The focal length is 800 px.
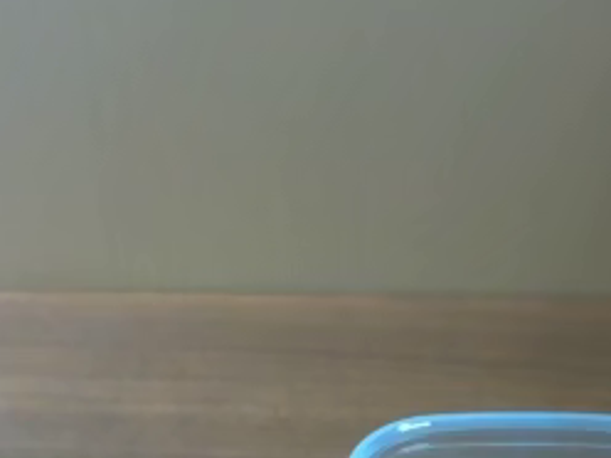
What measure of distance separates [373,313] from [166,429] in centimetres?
19.8

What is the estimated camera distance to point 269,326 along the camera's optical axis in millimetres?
588

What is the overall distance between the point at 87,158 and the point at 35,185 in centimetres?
4.9

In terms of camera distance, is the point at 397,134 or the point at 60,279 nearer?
the point at 397,134

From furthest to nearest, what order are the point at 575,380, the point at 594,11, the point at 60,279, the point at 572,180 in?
1. the point at 60,279
2. the point at 572,180
3. the point at 594,11
4. the point at 575,380

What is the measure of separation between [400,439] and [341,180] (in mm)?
315

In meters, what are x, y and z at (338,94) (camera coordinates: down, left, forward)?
(-0.096, -0.026, 0.590)

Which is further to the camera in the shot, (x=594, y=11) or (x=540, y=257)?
(x=540, y=257)

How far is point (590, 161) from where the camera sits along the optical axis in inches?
22.93

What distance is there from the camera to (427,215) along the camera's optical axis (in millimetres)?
612

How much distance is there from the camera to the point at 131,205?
0.638 m

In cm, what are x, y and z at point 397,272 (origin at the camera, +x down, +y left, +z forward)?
(3.5, -7.4, 63.1)

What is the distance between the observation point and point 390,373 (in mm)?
516

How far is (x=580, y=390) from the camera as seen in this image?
484 mm

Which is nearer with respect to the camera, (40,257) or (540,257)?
(540,257)

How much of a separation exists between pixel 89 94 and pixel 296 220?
0.176 meters

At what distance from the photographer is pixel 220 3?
57.8cm

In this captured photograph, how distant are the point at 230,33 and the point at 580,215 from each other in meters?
0.290

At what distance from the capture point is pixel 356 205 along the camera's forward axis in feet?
2.024

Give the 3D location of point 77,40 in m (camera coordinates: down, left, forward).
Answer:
(-0.132, 0.160, 0.600)

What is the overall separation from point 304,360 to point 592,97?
0.910 ft

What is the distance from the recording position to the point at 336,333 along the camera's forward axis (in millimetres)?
575

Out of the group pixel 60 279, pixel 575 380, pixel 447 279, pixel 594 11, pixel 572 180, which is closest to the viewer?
pixel 575 380
